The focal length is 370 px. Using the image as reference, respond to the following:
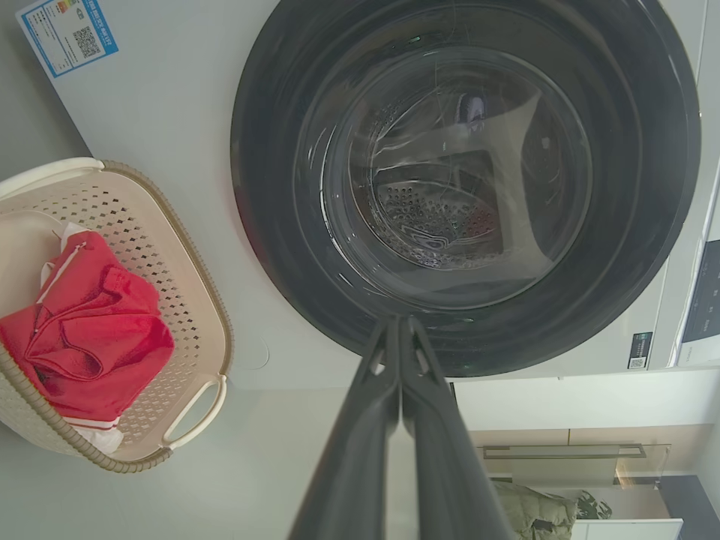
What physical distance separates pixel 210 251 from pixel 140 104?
6.11 inches

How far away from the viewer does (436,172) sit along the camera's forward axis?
15.25 inches

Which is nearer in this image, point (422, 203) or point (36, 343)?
point (36, 343)

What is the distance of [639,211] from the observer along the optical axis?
0.31 metres

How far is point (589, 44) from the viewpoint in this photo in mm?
272

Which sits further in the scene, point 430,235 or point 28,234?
point 430,235

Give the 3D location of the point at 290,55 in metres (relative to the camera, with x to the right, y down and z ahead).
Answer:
(-0.055, -0.171, 0.304)

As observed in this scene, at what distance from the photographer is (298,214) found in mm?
381

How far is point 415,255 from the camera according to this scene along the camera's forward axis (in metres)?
0.43

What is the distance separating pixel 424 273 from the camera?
0.43 metres

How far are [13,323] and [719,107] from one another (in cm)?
61.2

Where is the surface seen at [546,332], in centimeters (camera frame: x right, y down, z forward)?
(21.3, 7.2, 39.7)

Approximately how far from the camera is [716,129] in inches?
12.19

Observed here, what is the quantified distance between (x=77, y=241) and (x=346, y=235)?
23.4 cm

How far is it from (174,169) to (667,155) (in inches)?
18.02

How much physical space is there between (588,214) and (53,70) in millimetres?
531

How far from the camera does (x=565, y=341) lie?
386 millimetres

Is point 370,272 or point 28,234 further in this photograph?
point 370,272

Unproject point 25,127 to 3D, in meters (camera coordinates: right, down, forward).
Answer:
(-0.329, -0.141, 0.381)

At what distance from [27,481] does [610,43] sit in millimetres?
660

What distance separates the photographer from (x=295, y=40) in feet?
0.98
